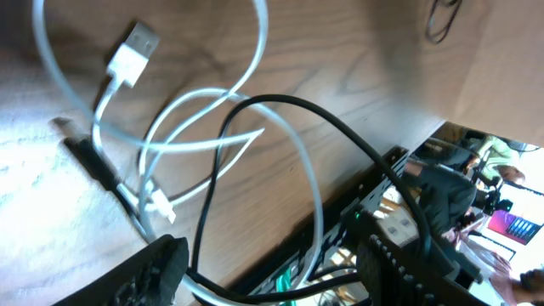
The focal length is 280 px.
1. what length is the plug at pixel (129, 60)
1.2 inches
